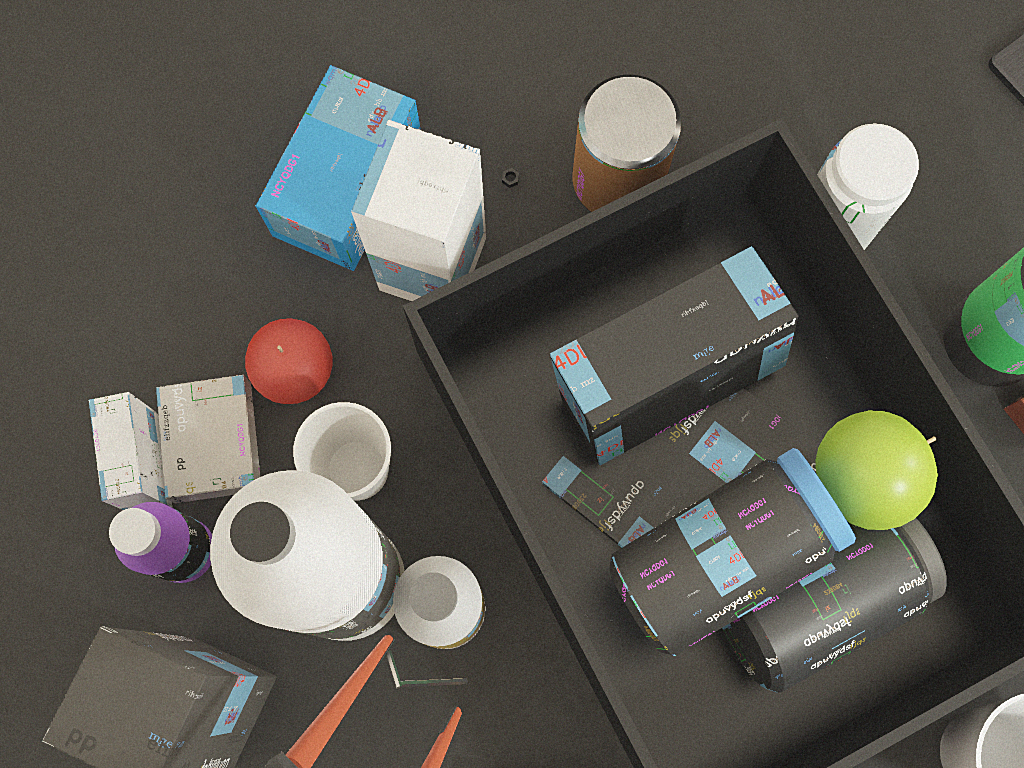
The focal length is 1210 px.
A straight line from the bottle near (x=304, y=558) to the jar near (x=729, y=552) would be 0.269 metres long.
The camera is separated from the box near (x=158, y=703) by 0.684 metres.
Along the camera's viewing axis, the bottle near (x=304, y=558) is 0.632 metres out.
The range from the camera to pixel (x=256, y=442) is 0.927 metres.
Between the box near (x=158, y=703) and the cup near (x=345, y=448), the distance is 0.283 metres.
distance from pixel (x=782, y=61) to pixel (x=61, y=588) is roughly 0.705 metres
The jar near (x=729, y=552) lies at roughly 0.748 metres from the camera.
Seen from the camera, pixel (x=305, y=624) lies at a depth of 0.668 metres.
